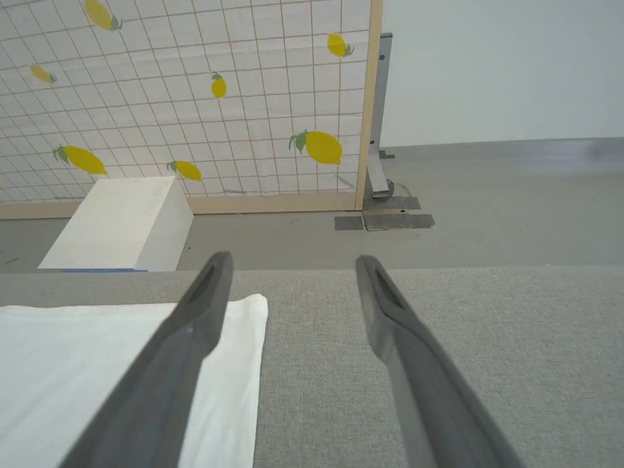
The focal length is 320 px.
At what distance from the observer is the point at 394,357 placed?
3.17 inches

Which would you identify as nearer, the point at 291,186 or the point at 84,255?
the point at 84,255

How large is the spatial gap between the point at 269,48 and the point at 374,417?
588mm

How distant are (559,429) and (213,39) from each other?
2.219 ft

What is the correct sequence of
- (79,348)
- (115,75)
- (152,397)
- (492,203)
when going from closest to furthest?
(152,397) < (79,348) < (115,75) < (492,203)

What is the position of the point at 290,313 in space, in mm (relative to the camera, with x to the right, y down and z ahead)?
(-19, 70, 281)

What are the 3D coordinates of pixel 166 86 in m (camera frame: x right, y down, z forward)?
(-0.292, -0.298, 0.616)

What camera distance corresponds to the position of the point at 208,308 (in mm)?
85

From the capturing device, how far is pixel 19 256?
0.826m

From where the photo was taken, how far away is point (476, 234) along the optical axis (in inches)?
31.24

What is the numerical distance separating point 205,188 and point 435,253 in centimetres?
58.6

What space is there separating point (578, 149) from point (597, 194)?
163 millimetres

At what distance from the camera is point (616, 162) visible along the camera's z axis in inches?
37.15

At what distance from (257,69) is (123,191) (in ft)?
1.471

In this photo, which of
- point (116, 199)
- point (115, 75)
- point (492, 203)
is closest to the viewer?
point (115, 75)

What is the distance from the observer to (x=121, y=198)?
738 mm

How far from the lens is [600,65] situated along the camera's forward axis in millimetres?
776

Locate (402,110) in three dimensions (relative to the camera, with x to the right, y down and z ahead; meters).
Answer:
(0.238, -0.325, 0.859)

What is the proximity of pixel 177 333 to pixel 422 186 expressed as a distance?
0.922 m

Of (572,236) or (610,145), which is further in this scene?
(610,145)

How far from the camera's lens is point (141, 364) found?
66 millimetres

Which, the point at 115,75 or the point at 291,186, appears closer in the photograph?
the point at 115,75

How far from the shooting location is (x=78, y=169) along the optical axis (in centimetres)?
76.8
